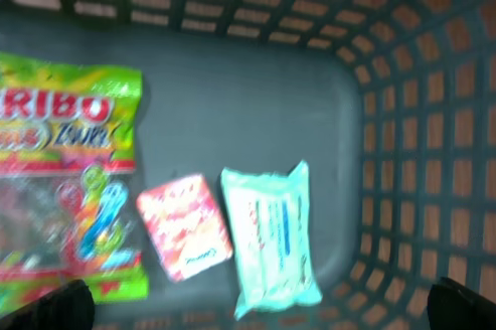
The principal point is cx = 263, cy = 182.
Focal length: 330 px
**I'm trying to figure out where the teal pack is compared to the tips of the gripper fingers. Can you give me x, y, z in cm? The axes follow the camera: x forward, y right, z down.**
(18.0, 0.5, -2.0)

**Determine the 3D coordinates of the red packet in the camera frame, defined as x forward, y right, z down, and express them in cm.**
(25.3, -6.6, 2.0)

